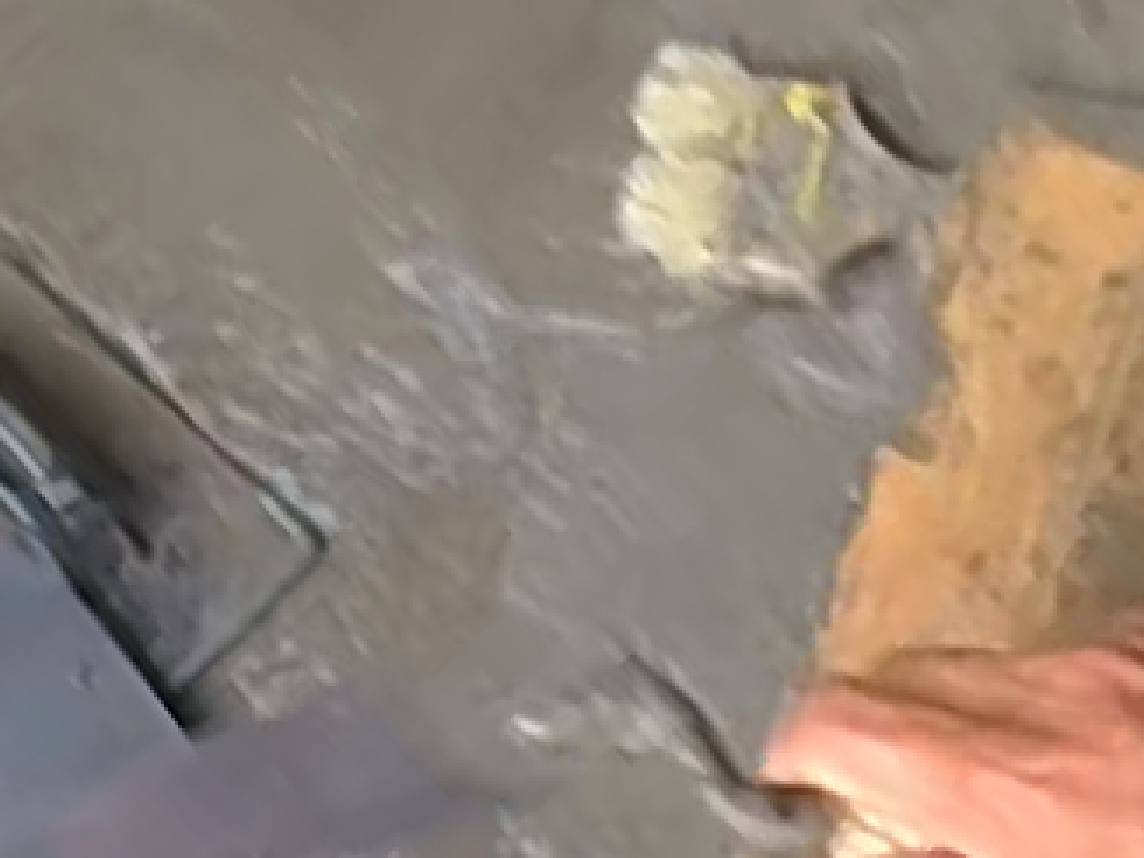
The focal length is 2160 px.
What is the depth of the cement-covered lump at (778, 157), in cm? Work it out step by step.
Edges: (629, 113), (939, 194)
Real size ~ 10.4 cm
Apparent size = sqrt((939 - 629)**2 + (194 - 113)**2) = 320 px
Distance = focal length * real size / apparent size = 2160 * 10.4 / 320 = 70.2 cm
